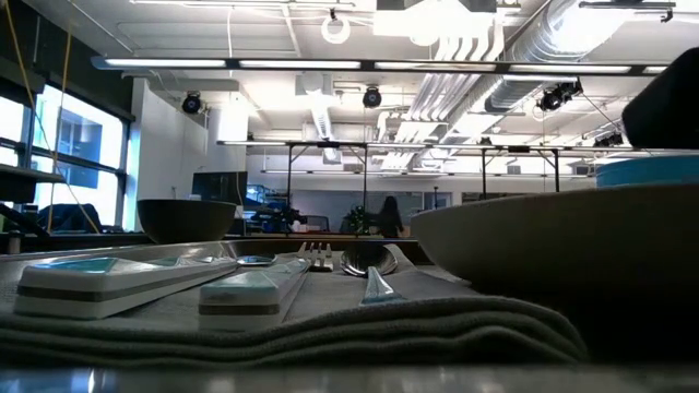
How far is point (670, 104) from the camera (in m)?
0.139
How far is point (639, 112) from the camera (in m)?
0.156
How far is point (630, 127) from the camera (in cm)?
16.2
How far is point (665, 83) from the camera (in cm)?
14.2
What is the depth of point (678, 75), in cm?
13.6
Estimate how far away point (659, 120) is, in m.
0.146
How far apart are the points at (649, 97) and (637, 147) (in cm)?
2.5
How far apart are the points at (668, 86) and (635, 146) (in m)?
0.032
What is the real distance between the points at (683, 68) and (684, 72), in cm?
0.2
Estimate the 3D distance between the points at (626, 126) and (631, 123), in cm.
0.4
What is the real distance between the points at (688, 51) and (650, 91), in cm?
1.7
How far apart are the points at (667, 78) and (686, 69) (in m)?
0.006
